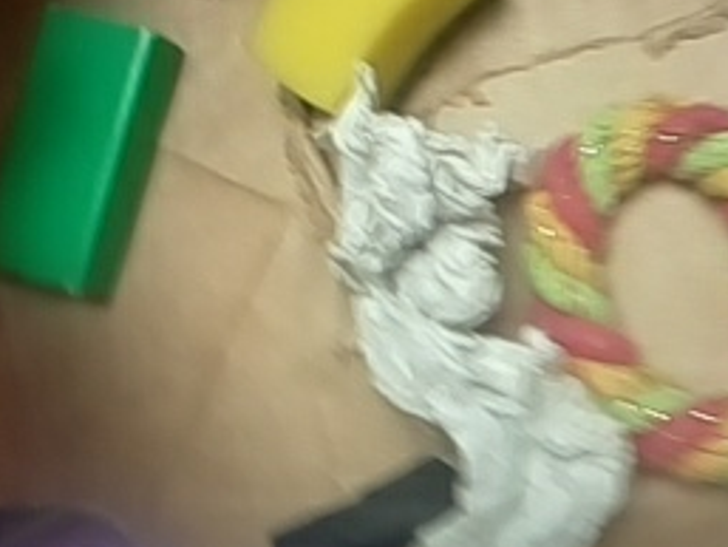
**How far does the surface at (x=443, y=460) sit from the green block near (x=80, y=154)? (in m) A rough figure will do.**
0.11 m

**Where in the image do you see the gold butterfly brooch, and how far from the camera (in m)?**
Can't see any gold butterfly brooch

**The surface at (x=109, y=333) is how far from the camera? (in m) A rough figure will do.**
0.23 m

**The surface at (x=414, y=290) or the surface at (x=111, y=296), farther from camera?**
The surface at (x=111, y=296)

